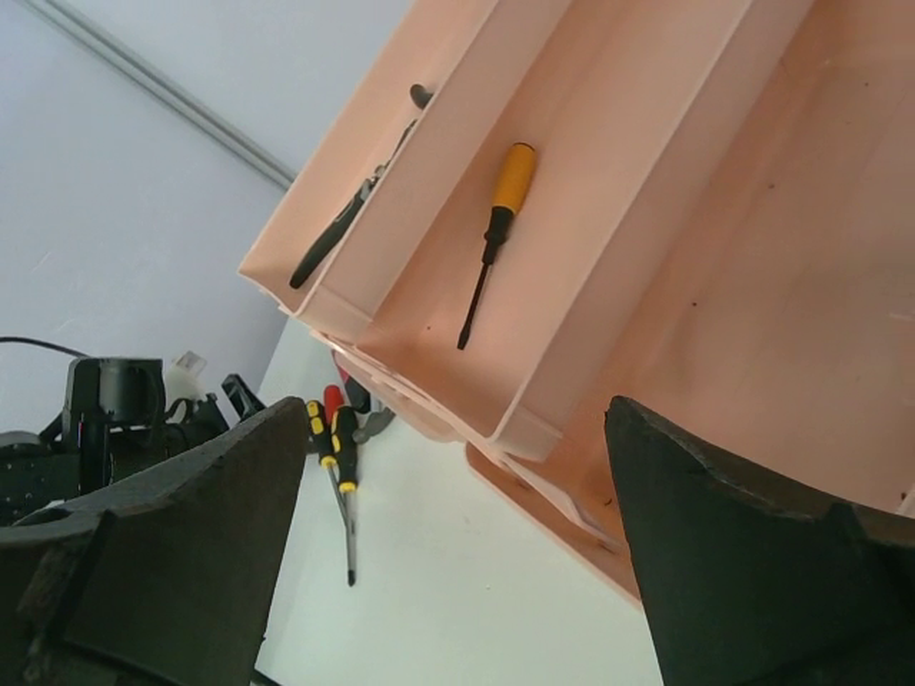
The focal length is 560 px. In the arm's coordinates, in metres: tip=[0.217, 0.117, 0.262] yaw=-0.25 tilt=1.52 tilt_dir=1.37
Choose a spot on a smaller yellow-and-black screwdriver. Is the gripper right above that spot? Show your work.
Smaller yellow-and-black screwdriver: at (519, 165)
Going straight down, the gripper lands at: (765, 571)
Gap right in the picture ≈ -0.049 m
Gap up in the picture ≈ 0.264 m
Picture right, in the arm's axes = (cos(yaw), sin(yaw)) = (cos(-0.25), sin(-0.25)) = (0.969, -0.247)
Picture up, in the arm's axes = (-sin(yaw), cos(yaw)) = (0.247, 0.969)
Move = gap right × picture right + gap up × picture up = -0.049 × (0.969, -0.247) + 0.264 × (0.247, 0.969) = (0.018, 0.268) m
Target = tip + move = (0.217, 0.117) + (0.018, 0.268) = (0.235, 0.385) m
Length of the move = √(0.018² + 0.268²) = 0.269 m
Lined up (within 0.02 m)? 0.269 ≥ 0.02, so no
